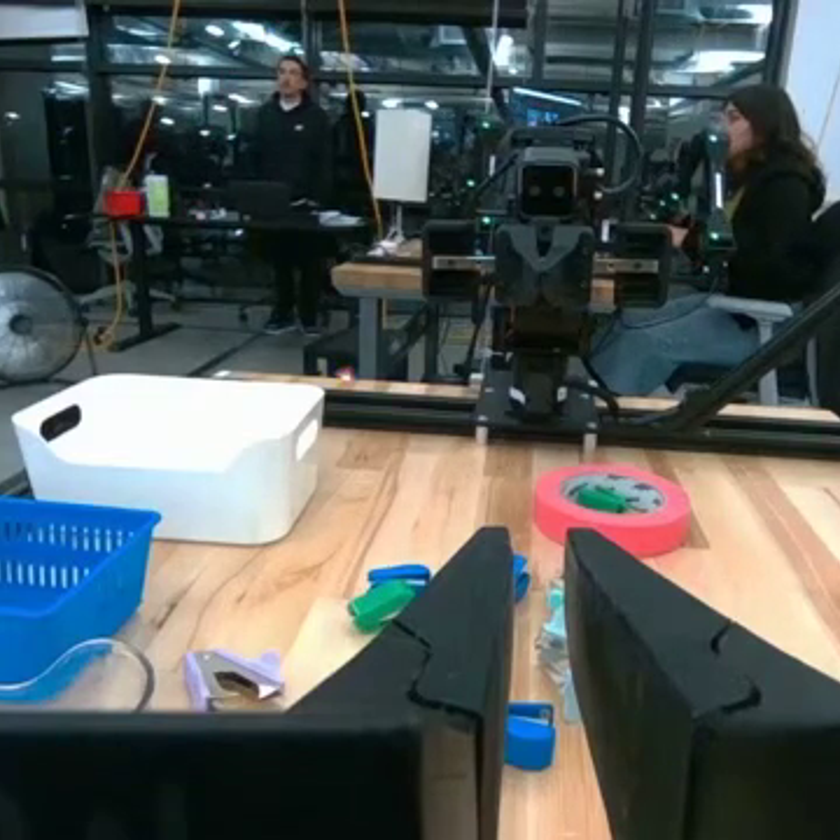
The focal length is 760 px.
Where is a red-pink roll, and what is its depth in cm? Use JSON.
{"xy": [649, 533], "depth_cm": 53.1}
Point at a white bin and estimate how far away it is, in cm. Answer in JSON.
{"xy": [178, 428], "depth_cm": 62.3}
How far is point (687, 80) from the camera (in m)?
4.667
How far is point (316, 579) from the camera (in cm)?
48.5
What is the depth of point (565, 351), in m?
0.737
